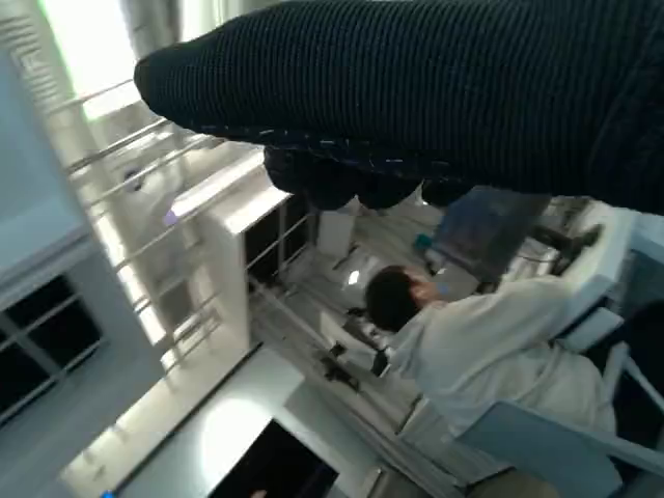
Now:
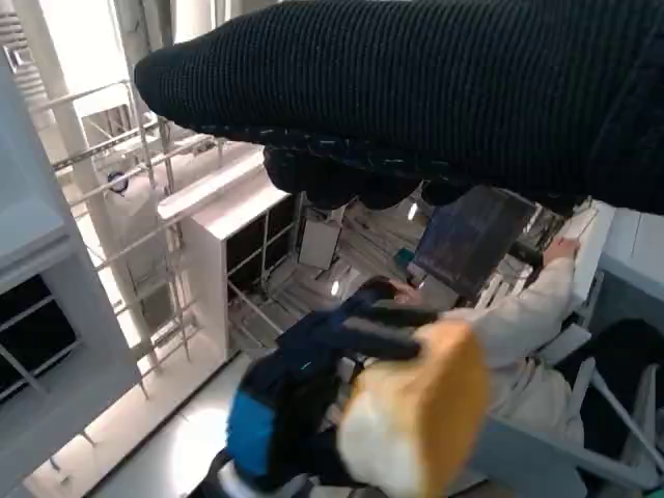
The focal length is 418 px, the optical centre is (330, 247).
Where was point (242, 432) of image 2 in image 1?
moved
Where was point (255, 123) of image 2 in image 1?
on the gripper
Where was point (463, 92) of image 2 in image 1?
on the gripper
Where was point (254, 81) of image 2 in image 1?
on the gripper
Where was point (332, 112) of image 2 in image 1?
on the gripper
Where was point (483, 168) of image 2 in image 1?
on the gripper
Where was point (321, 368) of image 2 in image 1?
moved
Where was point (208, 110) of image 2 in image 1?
on the gripper
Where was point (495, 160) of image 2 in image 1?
on the gripper
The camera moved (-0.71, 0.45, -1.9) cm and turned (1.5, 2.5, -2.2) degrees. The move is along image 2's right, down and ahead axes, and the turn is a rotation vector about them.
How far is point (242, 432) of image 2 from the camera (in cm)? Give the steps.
Same point in image 1: it moved, so can't triangulate
Depth by eye ≈ 22.9 cm
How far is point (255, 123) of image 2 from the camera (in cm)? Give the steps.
Same point in image 1: it moves with the camera, so can't triangulate
Depth by eye ≈ 7.9 cm
